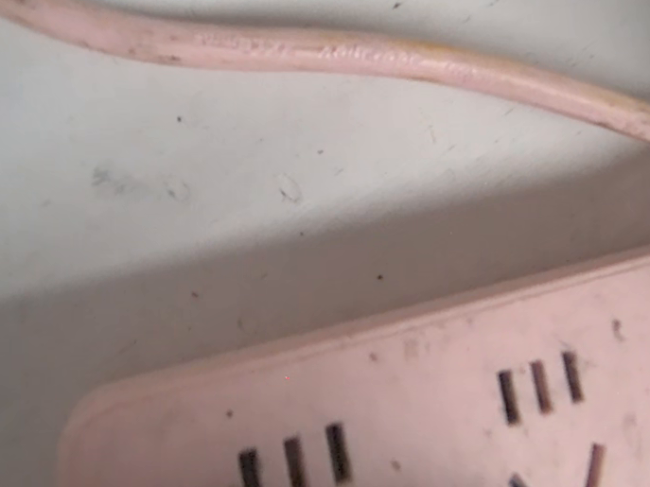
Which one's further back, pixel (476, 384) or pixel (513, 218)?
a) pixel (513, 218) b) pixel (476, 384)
a
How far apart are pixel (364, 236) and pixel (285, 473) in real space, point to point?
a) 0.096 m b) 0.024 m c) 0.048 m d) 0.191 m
c
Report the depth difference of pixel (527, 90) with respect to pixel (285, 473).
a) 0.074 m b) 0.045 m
b
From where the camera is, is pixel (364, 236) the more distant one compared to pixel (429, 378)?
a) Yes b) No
a
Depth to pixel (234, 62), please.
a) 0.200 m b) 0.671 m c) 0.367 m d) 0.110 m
d
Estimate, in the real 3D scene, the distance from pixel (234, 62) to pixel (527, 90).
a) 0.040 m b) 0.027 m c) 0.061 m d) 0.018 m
c
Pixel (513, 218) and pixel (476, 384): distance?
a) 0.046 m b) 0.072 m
a
